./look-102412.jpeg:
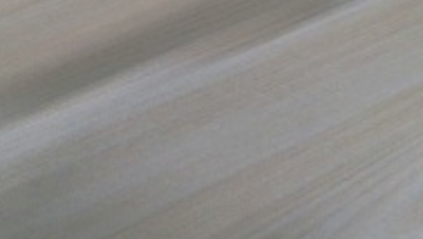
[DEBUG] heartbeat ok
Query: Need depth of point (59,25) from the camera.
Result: 16.2 cm or so.
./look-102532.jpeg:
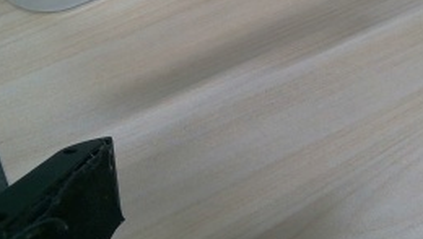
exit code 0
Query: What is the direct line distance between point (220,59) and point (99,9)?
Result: 6.1 cm
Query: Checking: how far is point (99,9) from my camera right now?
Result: I'd say 17.3 cm.
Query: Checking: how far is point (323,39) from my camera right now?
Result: 16.2 cm.
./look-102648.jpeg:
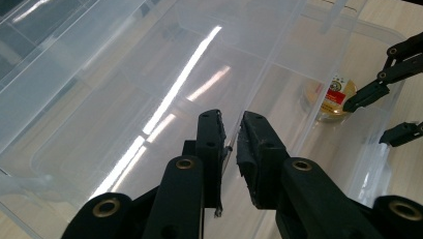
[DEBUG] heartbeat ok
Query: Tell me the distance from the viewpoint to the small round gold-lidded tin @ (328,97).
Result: The depth is 29.5 cm.
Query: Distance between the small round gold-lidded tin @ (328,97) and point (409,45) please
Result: They're about 10.8 cm apart.
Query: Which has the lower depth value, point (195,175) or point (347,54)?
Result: That's point (195,175).
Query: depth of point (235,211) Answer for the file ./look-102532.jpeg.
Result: Maybe 14.3 cm.
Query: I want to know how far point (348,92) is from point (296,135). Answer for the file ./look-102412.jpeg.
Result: I get 2.4 cm.
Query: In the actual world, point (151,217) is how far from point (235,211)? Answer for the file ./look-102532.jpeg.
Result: It comes to 3.3 cm.
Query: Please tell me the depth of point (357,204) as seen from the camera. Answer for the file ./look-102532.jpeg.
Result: Maybe 14.0 cm.
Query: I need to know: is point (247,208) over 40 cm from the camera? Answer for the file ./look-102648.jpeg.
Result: No
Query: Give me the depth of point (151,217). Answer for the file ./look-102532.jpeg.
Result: I'd estimate 14.5 cm.
